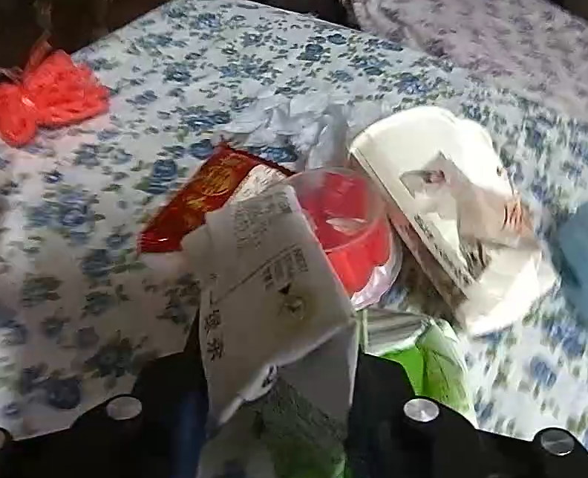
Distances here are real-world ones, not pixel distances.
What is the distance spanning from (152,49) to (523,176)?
26.4cm

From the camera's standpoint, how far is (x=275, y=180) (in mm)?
192

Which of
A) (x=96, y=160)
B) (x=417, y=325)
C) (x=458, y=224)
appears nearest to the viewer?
(x=417, y=325)

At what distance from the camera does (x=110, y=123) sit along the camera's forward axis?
0.243 metres

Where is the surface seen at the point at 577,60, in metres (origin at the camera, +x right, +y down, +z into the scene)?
(0.661, -0.395, 0.848)

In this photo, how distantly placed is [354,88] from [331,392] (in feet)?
0.789

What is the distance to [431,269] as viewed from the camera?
0.520ft

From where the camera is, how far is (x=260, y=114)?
25.6 cm

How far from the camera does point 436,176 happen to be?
0.162 metres

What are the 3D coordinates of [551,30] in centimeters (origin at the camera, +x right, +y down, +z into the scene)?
(66.8, -51.9, 94.9)

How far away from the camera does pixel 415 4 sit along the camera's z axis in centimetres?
83.6

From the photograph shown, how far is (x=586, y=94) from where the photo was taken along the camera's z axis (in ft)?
2.382

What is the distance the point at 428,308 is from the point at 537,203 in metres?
0.107

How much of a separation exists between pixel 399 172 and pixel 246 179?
0.062 meters

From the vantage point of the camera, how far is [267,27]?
326mm

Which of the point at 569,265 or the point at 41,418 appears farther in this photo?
the point at 569,265

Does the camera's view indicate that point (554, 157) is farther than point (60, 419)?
Yes

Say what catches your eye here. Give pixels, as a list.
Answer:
- white-and-green carton [281, 320]
